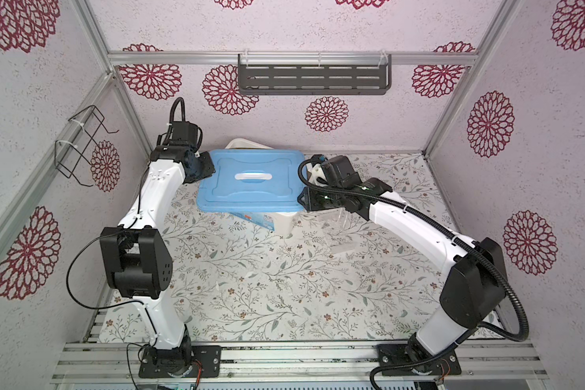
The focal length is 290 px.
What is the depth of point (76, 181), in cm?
75.5
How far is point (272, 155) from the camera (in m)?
0.98
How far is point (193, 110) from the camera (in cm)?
112.0
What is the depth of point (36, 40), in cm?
68.8
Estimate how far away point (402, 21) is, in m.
0.89
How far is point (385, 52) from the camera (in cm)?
93.8
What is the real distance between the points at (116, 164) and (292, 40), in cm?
73.6
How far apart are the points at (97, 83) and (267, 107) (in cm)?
56.3
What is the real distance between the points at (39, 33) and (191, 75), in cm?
41.3
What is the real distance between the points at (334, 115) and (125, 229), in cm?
88.8
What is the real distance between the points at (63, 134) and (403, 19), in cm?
100.7
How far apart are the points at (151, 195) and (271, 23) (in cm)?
63.8
